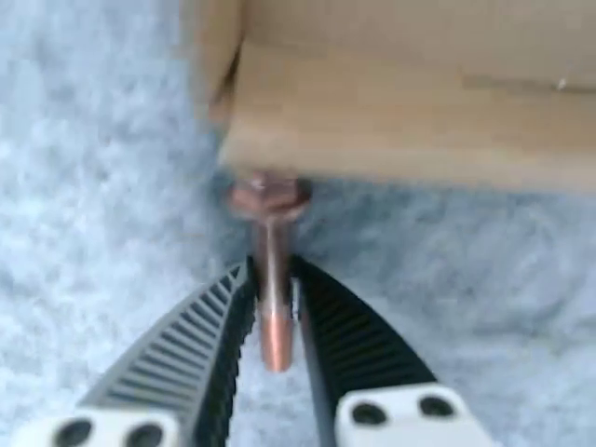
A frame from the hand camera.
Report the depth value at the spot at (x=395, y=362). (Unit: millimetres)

Around 85mm.

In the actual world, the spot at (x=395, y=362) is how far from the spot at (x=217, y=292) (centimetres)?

My estimate is 4.7cm.

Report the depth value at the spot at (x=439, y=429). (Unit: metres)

About 0.069m.

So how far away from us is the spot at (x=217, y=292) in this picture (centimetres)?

That's 10.7cm.

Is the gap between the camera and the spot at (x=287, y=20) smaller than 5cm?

No.

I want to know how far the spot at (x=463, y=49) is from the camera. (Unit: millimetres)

Looks like 91mm.

